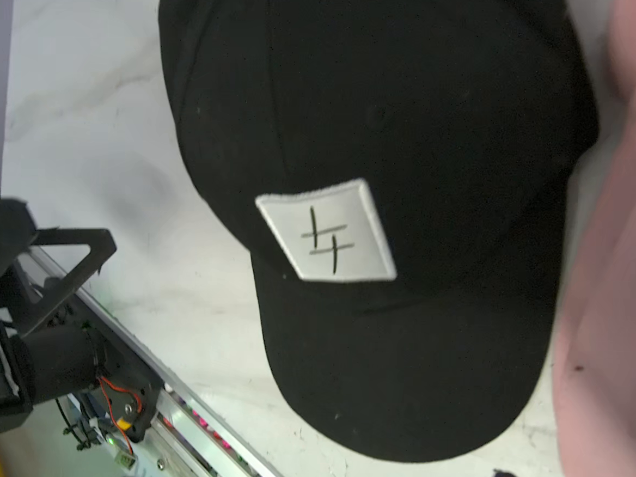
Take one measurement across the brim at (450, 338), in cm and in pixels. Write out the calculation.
Actual span ≈ 16.3 cm
Edge pixels: (273, 373), (553, 318)
Span in pixels = sqrt((553 - 273)^2 + (373 - 318)^2) = 285 px
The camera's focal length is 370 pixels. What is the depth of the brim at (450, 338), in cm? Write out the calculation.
Depth = focal length * actual span / span in pixels = 370 * 16.3 / 285 = 21.2 cm
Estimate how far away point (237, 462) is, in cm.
28.9
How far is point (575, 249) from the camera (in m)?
0.161
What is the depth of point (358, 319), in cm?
20.9
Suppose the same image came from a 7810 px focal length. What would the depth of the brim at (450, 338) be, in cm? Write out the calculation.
Depth = focal length * actual span / span in pixels = 7810 * 16.3 / 285 = 446.7 cm
